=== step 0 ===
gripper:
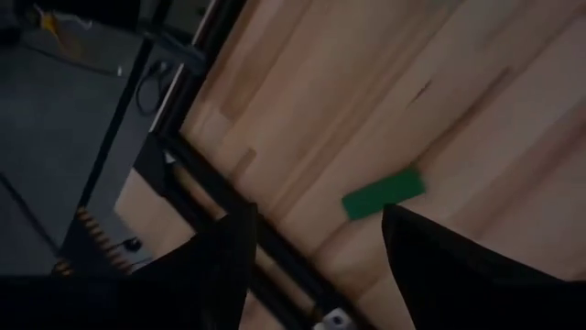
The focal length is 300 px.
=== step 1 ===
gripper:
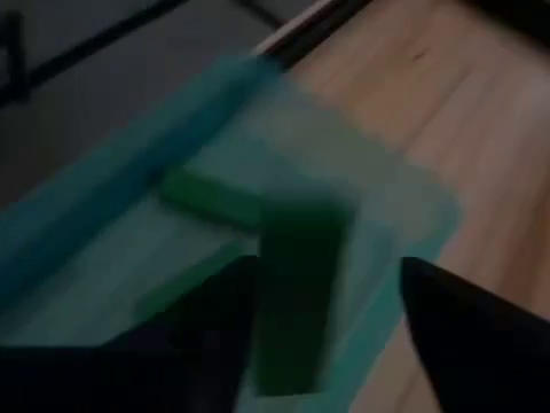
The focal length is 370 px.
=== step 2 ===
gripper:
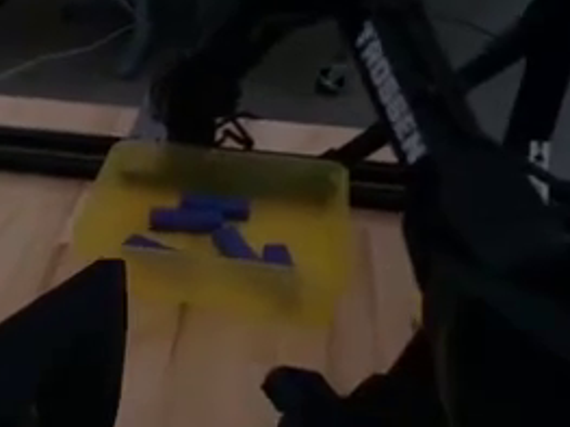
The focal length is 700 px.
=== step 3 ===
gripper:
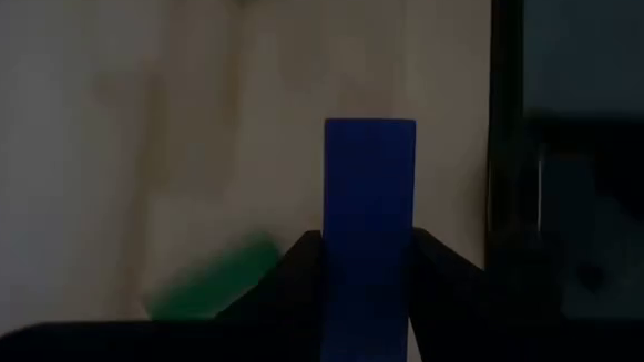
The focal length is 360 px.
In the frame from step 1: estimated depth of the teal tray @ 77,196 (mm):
212
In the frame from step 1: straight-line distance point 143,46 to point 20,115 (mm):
521
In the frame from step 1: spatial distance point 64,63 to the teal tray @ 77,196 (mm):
1497
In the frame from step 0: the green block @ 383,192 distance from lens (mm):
265
